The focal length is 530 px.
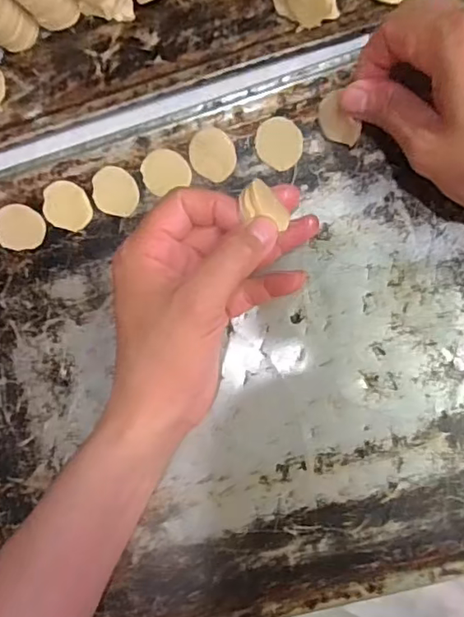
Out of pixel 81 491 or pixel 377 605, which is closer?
pixel 81 491

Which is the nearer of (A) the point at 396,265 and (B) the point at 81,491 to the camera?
(B) the point at 81,491

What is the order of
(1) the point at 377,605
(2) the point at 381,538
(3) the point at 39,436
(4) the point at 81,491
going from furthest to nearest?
1. (1) the point at 377,605
2. (3) the point at 39,436
3. (2) the point at 381,538
4. (4) the point at 81,491

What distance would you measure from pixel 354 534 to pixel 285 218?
0.682 ft

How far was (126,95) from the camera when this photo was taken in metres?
0.38

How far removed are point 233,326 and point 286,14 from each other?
0.657ft

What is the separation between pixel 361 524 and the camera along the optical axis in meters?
0.34

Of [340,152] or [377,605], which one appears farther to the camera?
[377,605]

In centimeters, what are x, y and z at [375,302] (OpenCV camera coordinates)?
(9.5, 0.0, 34.7)

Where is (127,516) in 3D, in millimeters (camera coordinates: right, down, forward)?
(-60, 124, 300)

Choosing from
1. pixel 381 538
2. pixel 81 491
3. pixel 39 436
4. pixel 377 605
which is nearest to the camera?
pixel 81 491

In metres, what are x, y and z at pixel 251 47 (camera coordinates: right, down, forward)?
(0.015, -0.163, 0.373)

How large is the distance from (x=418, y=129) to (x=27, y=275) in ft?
0.86

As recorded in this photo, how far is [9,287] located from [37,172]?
3.08 inches

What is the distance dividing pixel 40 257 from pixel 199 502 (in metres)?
0.20

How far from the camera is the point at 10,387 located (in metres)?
0.38

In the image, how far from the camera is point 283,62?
36.6 centimetres

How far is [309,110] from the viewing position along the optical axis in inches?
14.04

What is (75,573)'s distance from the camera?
0.29m

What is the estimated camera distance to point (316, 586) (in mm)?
332

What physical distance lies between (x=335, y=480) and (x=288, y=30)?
0.29m

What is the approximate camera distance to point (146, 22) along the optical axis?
389 millimetres

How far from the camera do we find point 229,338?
35.8 centimetres
